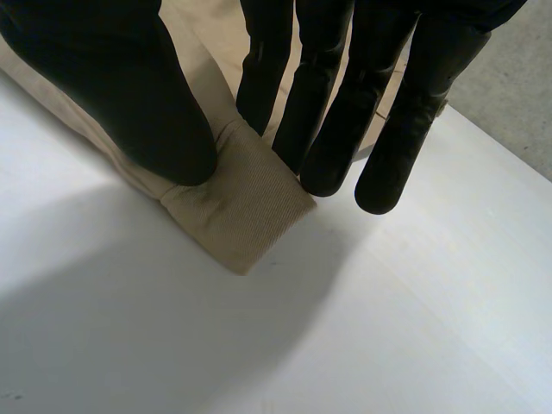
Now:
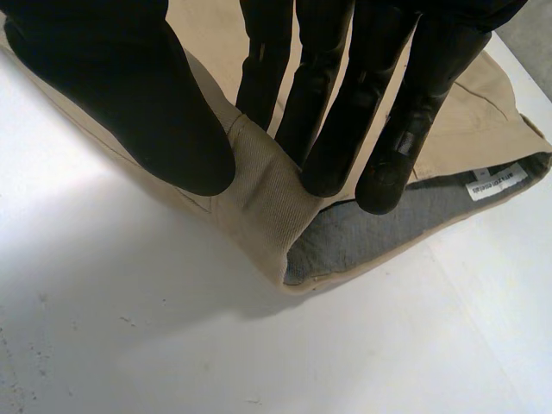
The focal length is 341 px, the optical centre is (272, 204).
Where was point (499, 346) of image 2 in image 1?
[463, 325]
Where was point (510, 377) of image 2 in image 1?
[490, 364]
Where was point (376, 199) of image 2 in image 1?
on the gripper
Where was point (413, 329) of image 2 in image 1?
[337, 338]
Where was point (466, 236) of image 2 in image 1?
hidden
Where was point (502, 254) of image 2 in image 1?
[426, 213]
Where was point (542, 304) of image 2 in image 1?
[488, 259]
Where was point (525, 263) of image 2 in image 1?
[454, 219]
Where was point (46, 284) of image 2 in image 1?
out of view
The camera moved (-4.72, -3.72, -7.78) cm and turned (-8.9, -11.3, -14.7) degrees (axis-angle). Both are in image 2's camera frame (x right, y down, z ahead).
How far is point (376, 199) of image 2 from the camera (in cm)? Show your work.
Same point in image 1: it moves with the camera, so can't triangulate
Depth ≈ 11.5 cm
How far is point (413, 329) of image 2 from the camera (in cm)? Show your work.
Same point in image 1: (337, 338)
Lens distortion: small
With the camera's turn undone = (337, 338) rotated by (8.9, 11.3, 14.7) degrees = (374, 305)
Disparity in x = 374 − 413 = -39 px
Pixels from centre = 374 − 272 = 102 px
Depth = (focal length × move right − pixels from centre × move ahead) ÷ disparity = (341 × (-4.72) − 102 × (-7.78)) ÷ (-39) = (-1609.52 − (-793.56)) ÷ (-39) = -815.96 ÷ (-39) = 20.9 cm
